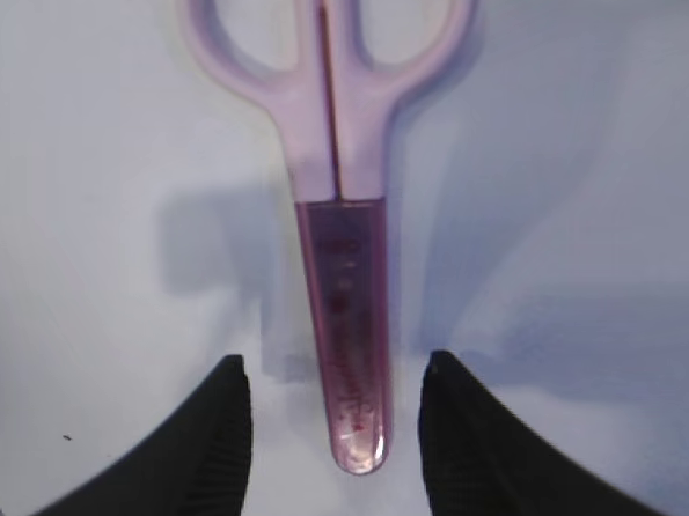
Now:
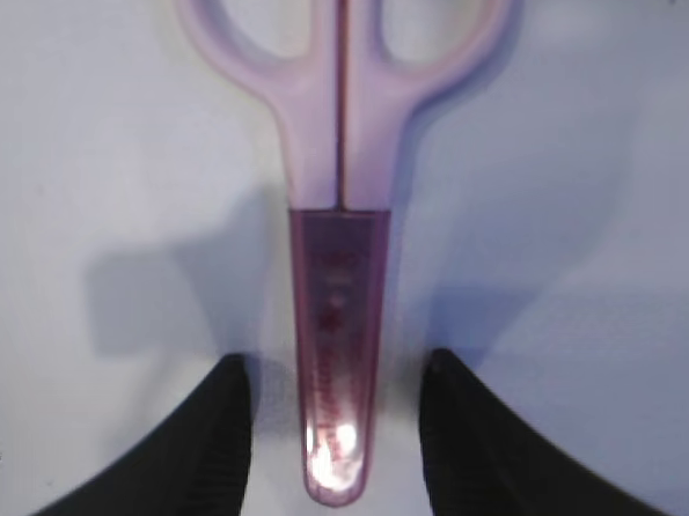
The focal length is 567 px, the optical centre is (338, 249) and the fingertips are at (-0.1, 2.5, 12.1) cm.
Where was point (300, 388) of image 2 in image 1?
[320, 363]
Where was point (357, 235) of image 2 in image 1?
[356, 223]
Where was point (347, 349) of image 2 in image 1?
[357, 328]
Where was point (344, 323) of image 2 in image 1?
[352, 304]
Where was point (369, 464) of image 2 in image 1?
[389, 435]
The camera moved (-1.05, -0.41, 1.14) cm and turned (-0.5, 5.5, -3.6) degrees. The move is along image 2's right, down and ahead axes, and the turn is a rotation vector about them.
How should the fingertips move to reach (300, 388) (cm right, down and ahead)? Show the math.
Match in image 1: (320, 363)
Lens distortion: small
Without the rotation = (320, 363) rotated by (0.5, -5.5, 3.6) degrees = (258, 356)
Disparity in x = 258 - 300 = -42 px
Pixels from centre = 258 - 338 = -80 px
Depth = (focal length * move right - pixels from centre * move ahead) / disparity = (567 * (-1.05) - (-80) * 1.14) / (-42) = (-595.35 - (-91.2)) / (-42) = -504.15 / (-42) = 12.0 cm
Right of the camera = (x - centre x) * depth / focal length = (300 - 338) * 12.0 / 567 = -0.8 cm
Down from the camera = (y - centre y) * depth / focal length = (388 - 249) * 12.0 / 567 = 2.9 cm
Offset = (right, down, depth) - fingertips = (-0.8, 2.9, 12.0) - (-0.1, 2.5, 12.1) = (-0.7, 0.4, -0.1) cm
Between the fingers? yes
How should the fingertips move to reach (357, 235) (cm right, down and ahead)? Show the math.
Match in image 1: (356, 223)
Lens distortion: small
Without the rotation = (356, 223) rotated by (0.5, -5.5, 3.6) degrees = (303, 217)
Disparity in x = 303 - 357 = -54 px
Pixels from centre = 303 - 338 = -35 px
Depth = (focal length * move right - pixels from centre * move ahead) / disparity = (567 * (-1.05) - (-35) * 1.14) / (-54) = (-595.35 - (-39.9)) / (-54) = -555.45 / (-54) = 10.3 cm
Right of the camera = (x - centre x) * depth / focal length = (357 - 338) * 10.3 / 567 = 0.3 cm
Down from the camera = (y - centre y) * depth / focal length = (235 - 249) * 10.3 / 567 = -0.3 cm
Offset = (right, down, depth) - fingertips = (0.3, -0.3, 10.3) - (-0.1, 2.5, 12.1) = (0.4, -2.8, -1.8) cm
Between the fingers? no
